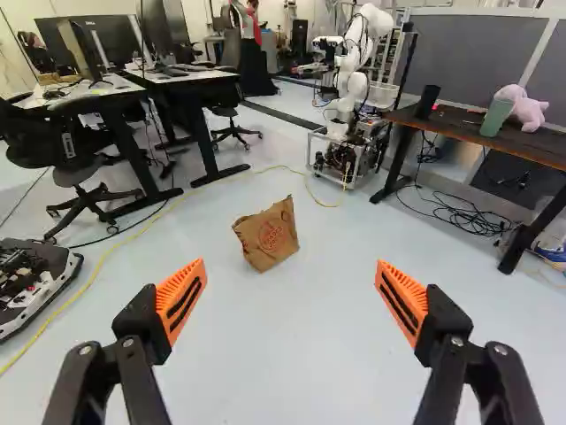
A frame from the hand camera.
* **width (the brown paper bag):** 330 millimetres
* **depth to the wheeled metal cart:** 1780 millimetres
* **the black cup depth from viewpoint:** 1185 millimetres
